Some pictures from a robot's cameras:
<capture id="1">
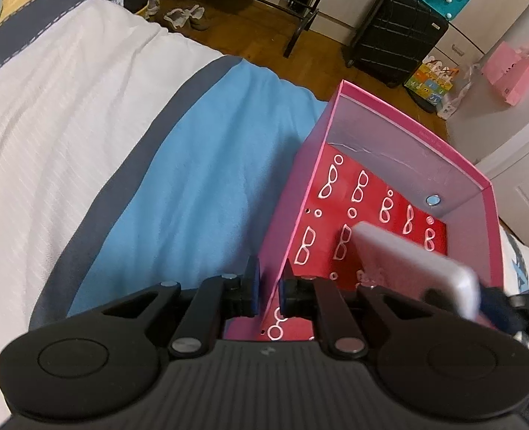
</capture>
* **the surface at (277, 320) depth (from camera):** 19.2 cm
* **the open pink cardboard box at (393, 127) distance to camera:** 22.6 cm
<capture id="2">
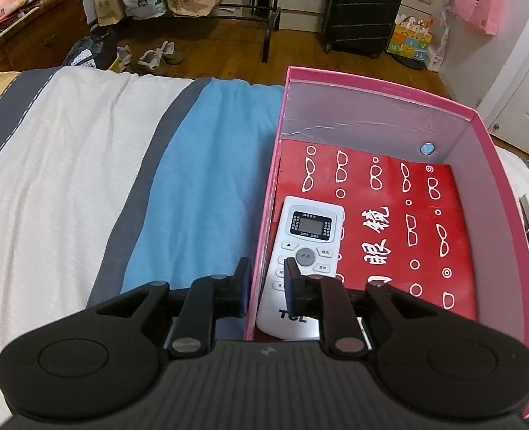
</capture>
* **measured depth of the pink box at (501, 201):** 18.3 cm
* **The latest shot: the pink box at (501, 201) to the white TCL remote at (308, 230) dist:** 18.3 cm
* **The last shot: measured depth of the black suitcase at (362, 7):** 100.0 cm
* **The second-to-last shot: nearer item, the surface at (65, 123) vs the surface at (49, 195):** The surface at (49, 195)
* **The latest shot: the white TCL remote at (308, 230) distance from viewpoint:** 22.7 cm
